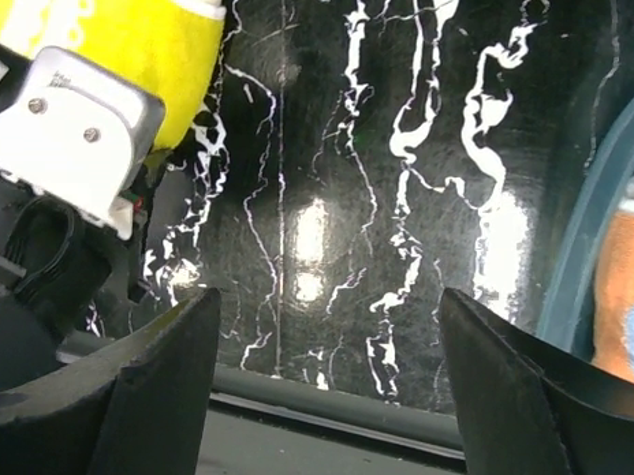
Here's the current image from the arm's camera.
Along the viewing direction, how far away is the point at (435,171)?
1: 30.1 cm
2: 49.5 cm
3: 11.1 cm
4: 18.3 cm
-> 1
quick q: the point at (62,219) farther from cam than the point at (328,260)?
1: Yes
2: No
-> 2
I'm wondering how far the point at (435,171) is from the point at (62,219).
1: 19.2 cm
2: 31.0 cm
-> 1
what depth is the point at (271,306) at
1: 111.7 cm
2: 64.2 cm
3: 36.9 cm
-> 3
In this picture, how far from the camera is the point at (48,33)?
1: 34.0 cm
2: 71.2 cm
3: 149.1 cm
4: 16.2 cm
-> 1
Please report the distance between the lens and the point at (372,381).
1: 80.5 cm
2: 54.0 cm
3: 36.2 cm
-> 3
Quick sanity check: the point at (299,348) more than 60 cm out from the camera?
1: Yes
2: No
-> 2
